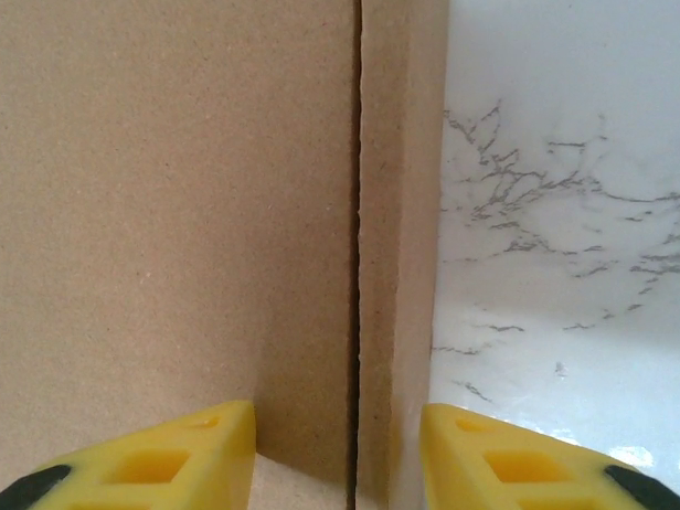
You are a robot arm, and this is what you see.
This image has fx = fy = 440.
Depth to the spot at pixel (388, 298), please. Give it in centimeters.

Roughly 8.7 cm.

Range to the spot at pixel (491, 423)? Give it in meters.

0.078 m from the camera.

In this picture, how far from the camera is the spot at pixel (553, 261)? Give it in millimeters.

Looks like 113 mm.

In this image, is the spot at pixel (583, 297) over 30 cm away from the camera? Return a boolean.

False

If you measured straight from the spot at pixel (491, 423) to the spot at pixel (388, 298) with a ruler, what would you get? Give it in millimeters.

Around 29 mm, point to point.

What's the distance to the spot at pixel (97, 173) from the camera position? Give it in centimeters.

About 11.3 cm from the camera.

